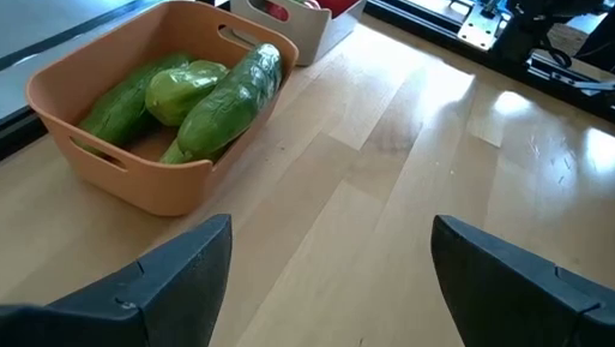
Query: Guess how far the spot at pixel 151,327 is from the lens.
1) 2.4 inches
2) 1.2 inches
Result: 1
Query: Between the spot at pixel 89,123 and the spot at pixel 488,281, which is nearer the lens?
1) the spot at pixel 488,281
2) the spot at pixel 89,123
Result: 1
Query: Distance of the spot at pixel 194,97 from the lens?
1) 6.4 inches
2) 12.3 inches
Result: 2
Query: Determine whether the spot at pixel 266,273 or the spot at pixel 500,59 is closer to the camera.
1) the spot at pixel 266,273
2) the spot at pixel 500,59
Result: 1
Query: Checking: how far is the spot at pixel 151,327 from the spot at pixel 76,37?
1) 44.0 inches
2) 21.9 inches
3) 88.3 inches
4) 177.2 inches
Result: 3
Query: What distance is the spot at pixel 76,37 from the camera at?
1) 147.2 inches
2) 73.7 inches
3) 587.3 inches
4) 294.0 inches
Result: 2
